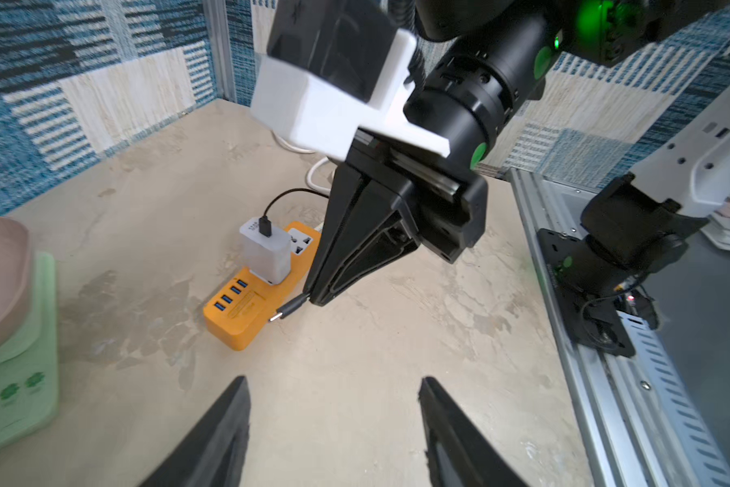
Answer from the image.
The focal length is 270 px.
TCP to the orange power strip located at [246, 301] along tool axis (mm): 156
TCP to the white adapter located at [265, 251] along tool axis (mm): 171
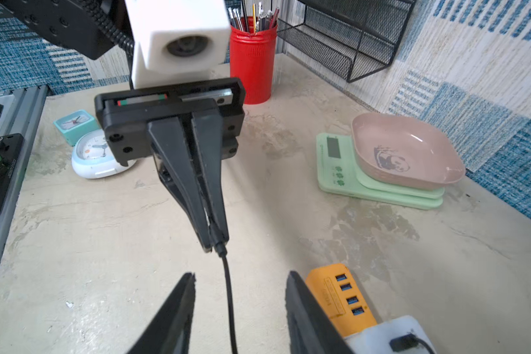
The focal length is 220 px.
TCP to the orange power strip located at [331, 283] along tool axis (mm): 101
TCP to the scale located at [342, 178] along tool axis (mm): 252
